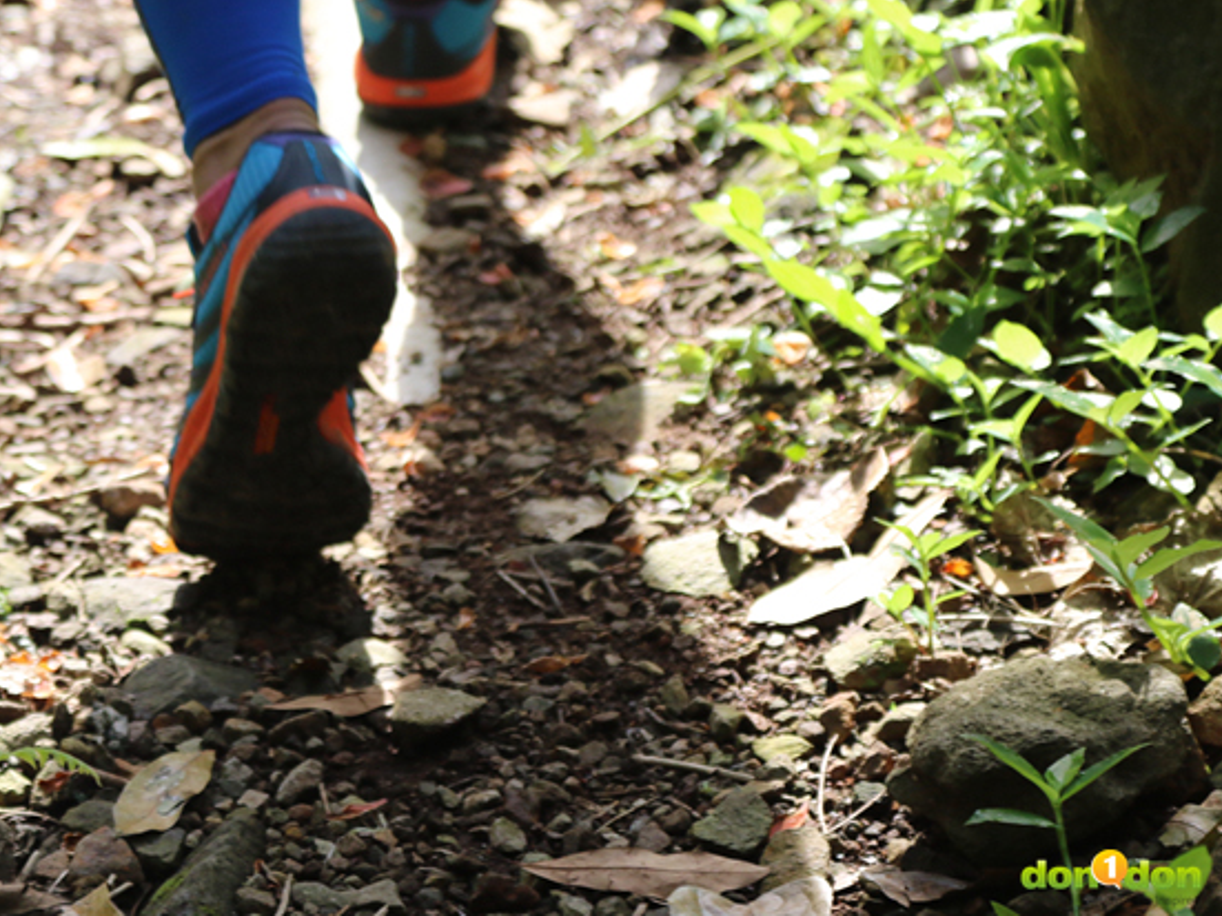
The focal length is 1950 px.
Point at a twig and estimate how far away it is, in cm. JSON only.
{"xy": [5, 318], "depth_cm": 128.9}
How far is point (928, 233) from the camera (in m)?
1.07
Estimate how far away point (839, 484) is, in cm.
102.5
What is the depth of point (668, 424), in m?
1.12
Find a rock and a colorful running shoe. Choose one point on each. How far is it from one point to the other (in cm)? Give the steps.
Rock: at (1041, 739), depth: about 81.2 cm
Colorful running shoe: at (280, 355), depth: about 92.2 cm
Difference across the image: about 36.4 cm
Depth difference = 92.2 - 81.2 = 11.0 cm
Straight-line distance = sqrt(difference across the image^2 + depth difference^2) = sqrt(36.4^2 + 11.0^2) = 38.0 cm
